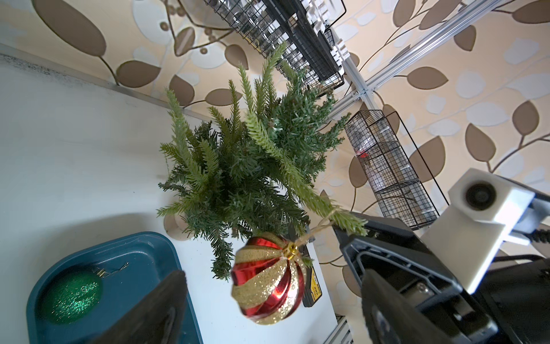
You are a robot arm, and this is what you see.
Relative to my fingertips, how far to the side is the glittery green bauble at (73,293)?
(a) 26.2 cm to the right (b) 26.2 cm to the left
Answer: b
How far is the glittery green bauble at (73,293) in front of your fingers, counting only the direction they point?
(a) 9.4 cm (b) 5.1 cm
Answer: a
wrist camera vertical offset from the gripper axis to the glittery green bauble at (73,293)
(a) 15.6 cm down (b) 15.6 cm up
Answer: a
